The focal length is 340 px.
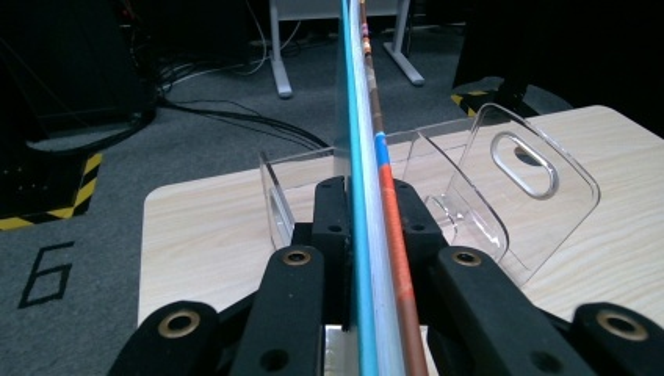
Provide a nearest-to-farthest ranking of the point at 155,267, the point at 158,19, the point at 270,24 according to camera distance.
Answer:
the point at 155,267 → the point at 158,19 → the point at 270,24

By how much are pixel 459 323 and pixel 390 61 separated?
225.3cm

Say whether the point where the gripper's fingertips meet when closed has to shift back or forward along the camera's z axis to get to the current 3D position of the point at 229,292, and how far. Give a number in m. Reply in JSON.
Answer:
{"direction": "forward", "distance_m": 0.234}

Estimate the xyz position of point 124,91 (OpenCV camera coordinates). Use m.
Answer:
(-0.917, -0.427, 1.492)

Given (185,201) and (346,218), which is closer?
(346,218)

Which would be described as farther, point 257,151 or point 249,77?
point 249,77

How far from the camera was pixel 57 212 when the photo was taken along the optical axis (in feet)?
3.969

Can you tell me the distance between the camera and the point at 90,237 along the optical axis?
114.7cm

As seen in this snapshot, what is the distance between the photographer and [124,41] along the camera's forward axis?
136.9 centimetres

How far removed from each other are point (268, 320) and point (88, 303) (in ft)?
3.964

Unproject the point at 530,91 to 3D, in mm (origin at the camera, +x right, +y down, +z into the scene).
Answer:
(1011, -493, 1725)

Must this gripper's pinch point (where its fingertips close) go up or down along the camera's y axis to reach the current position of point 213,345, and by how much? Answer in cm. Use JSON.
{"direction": "down", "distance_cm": 2.0}

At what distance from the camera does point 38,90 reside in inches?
54.95

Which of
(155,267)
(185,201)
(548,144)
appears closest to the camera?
(548,144)

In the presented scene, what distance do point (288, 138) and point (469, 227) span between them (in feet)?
4.295

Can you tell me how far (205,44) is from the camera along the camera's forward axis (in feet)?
6.132

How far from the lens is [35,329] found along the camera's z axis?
0.931 meters

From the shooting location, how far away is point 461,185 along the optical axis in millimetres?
295

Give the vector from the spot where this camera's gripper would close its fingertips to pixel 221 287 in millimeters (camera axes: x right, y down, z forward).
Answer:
(-124, 95, 237)

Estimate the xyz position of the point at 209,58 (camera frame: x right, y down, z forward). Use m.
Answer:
(-0.711, -0.749, 1.958)

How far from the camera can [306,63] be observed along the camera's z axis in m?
2.068

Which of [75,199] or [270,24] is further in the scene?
[270,24]

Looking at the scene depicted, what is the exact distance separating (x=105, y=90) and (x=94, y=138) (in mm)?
224

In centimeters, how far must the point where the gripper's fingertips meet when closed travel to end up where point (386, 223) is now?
3.7

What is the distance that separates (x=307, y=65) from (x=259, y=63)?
290 millimetres

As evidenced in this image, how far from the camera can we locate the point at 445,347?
0.068 m

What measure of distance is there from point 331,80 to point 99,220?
132.2 centimetres
